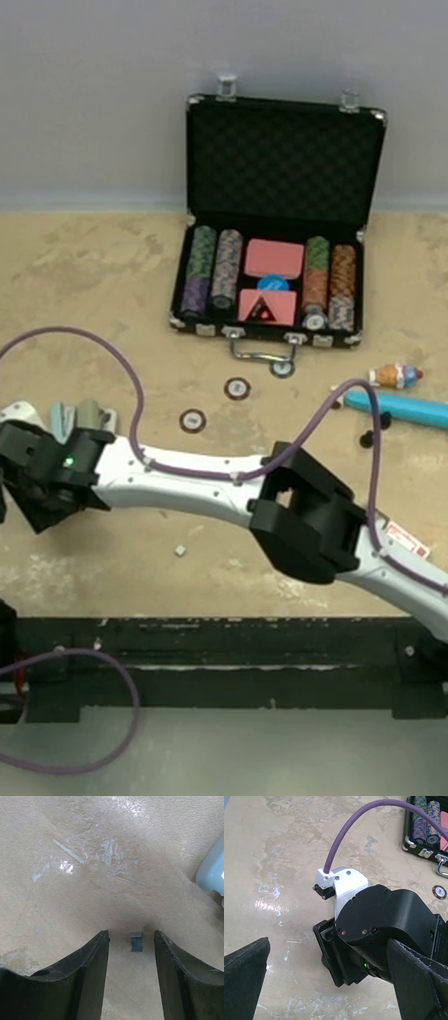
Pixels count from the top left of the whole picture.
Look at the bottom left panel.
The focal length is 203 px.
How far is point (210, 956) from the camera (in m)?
0.153
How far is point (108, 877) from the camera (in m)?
0.142
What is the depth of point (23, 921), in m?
0.161
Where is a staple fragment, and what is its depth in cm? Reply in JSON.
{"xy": [136, 941], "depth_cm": 15.4}
